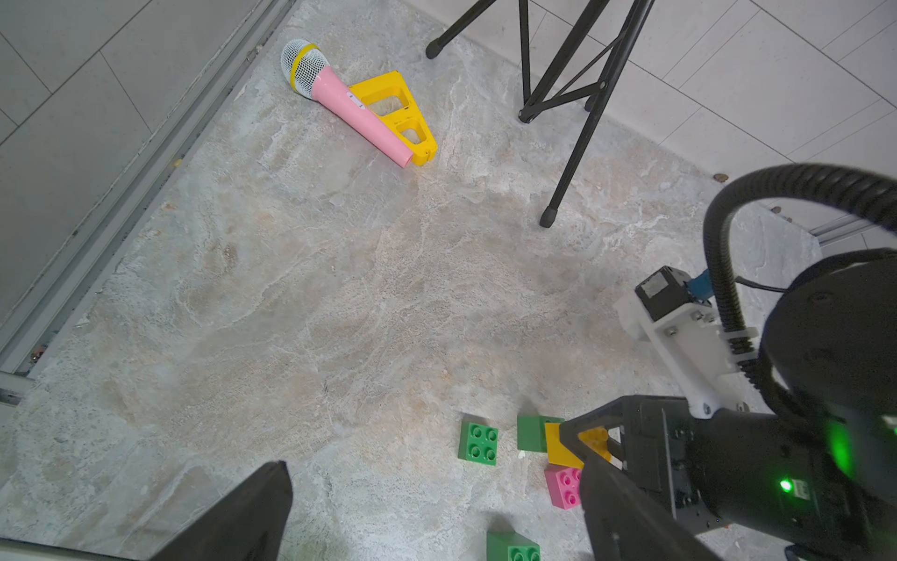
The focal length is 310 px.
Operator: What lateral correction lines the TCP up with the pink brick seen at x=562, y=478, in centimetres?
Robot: 12.6 centimetres to the right.
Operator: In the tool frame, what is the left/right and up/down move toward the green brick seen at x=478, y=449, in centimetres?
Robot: 4.1 centimetres to the right and 16.5 centimetres down.
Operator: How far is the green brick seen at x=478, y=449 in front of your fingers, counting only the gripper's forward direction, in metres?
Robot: Around 0.139 metres.
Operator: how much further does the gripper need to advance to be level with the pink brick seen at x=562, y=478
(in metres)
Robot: Around 0.137 metres.
